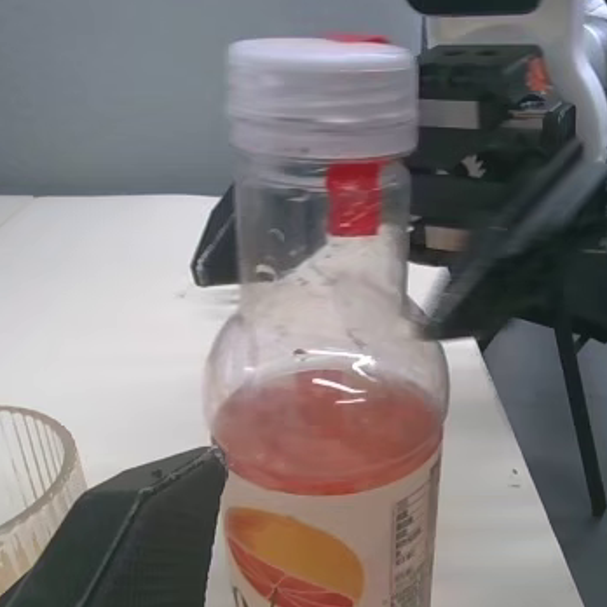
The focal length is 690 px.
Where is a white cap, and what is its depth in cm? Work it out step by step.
Pixel: (309, 96)
Edges: (229, 99), (416, 99)
Size in pixels = 416 - 229 = 187 px
Physical size ≈ 3.5 cm
Distance from the camera = focal length * physical size / size in pixels = 690 * 3.5 / 187 = 12.9 cm
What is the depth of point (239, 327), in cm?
15.8
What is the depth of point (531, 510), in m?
0.307
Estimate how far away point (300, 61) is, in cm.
12.0
